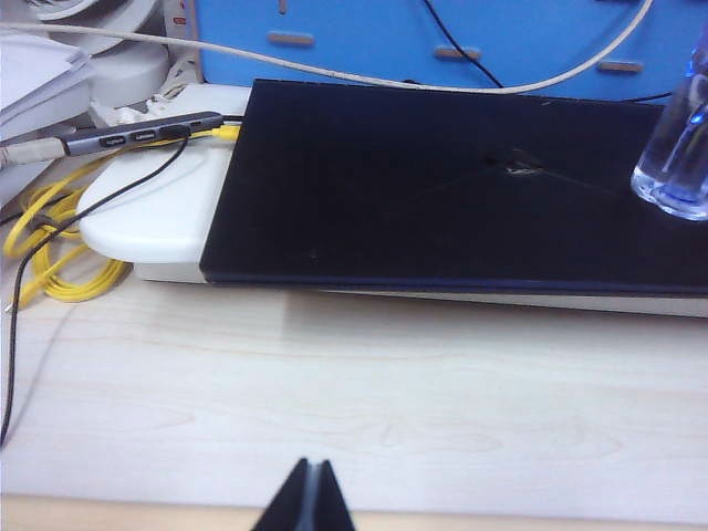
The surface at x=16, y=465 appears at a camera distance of 0.223 m.
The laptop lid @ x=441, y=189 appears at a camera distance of 0.294 m.
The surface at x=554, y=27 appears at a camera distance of 0.449 m.
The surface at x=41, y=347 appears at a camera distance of 0.274 m.
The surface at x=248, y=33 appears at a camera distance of 0.451 m.
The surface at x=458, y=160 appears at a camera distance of 0.325 m.
